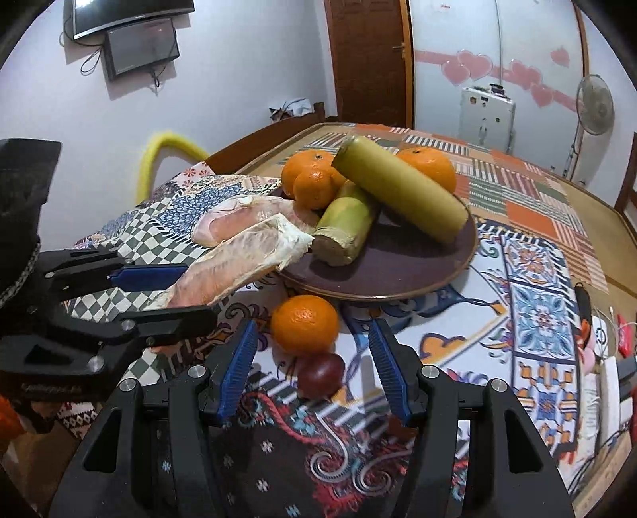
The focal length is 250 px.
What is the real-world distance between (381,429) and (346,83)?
2.88m

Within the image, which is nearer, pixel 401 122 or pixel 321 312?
pixel 321 312

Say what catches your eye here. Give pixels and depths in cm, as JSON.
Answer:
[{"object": "dark red fruit", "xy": [321, 375], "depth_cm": 11.3}, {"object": "plate", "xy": [382, 275], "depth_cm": 15.8}]

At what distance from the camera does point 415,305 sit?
0.15 meters

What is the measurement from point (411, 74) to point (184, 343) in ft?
6.78

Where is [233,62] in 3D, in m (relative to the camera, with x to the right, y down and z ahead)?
(-0.518, -1.353, 1.178)

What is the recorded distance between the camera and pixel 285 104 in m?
1.60

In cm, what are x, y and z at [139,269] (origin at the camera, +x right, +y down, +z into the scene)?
(-11.2, 0.3, 13.2)

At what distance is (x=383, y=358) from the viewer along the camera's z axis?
0.293 ft

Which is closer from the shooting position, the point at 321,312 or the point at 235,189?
the point at 321,312

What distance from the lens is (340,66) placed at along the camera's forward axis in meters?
2.00

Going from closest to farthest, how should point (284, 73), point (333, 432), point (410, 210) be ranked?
point (333, 432) < point (410, 210) < point (284, 73)

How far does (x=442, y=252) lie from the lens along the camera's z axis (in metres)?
0.16

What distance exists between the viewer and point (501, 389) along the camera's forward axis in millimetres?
56

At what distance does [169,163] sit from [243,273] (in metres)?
1.36

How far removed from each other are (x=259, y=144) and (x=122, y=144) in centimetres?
72.2

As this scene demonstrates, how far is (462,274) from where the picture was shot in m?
0.17

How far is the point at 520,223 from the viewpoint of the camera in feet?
1.54
